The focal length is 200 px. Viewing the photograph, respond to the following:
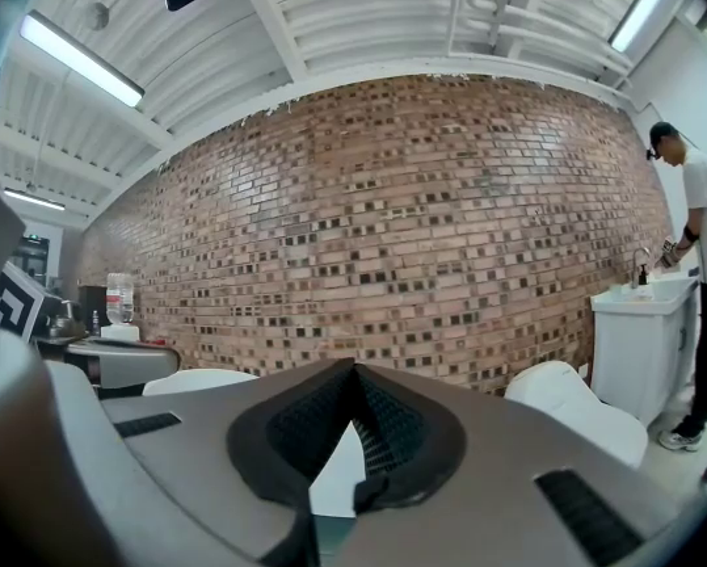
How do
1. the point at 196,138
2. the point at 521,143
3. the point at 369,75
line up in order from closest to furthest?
the point at 521,143 < the point at 369,75 < the point at 196,138

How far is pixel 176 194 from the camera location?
4.147ft

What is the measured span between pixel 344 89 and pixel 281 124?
51.6 centimetres

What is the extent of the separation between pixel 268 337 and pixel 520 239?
1.473 meters

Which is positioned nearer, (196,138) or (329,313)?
(329,313)

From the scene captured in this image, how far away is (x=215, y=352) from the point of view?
114.2 centimetres

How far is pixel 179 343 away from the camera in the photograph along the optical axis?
1.216m

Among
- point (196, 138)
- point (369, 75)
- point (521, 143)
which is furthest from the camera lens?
point (196, 138)

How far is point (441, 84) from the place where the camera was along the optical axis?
2.913 ft

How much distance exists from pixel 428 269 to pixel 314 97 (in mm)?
1420

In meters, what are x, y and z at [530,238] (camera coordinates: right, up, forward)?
(0.946, 0.214, 0.829)

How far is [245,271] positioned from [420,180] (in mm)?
1124

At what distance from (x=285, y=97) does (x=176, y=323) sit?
1943 mm

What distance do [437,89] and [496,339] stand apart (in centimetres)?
157.4

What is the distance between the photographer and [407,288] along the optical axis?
0.945 m

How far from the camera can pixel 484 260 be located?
34.55 inches

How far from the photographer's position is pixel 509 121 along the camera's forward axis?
0.818 metres

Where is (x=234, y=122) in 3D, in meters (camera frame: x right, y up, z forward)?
(-1.004, 1.308, 1.167)

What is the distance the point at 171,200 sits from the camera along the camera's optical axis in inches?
50.27

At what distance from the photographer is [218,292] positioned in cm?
113.7

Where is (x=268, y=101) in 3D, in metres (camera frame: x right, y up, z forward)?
(-0.685, 1.421, 1.106)

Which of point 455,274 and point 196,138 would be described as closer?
point 455,274

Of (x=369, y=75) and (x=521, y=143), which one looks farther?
(x=369, y=75)
